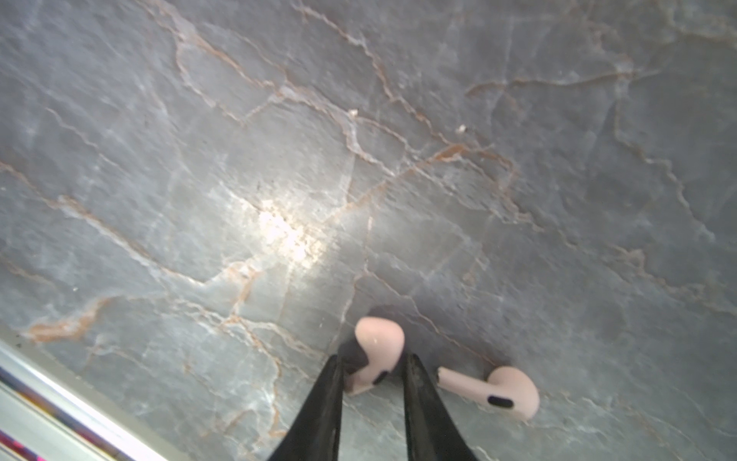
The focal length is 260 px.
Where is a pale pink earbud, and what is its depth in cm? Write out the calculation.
Pixel: (380, 335)
Edge pixels: (370, 388), (383, 318)
Size in the image = sqrt((383 - 370)^2 + (388 - 318)^2) = 71 px
Physical size ≈ 2.6 cm
Distance = focal length * physical size / size in the image = 260 * 2.6 / 71 = 9.5 cm
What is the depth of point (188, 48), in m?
0.079
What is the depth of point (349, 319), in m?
0.094
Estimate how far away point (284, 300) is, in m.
0.094
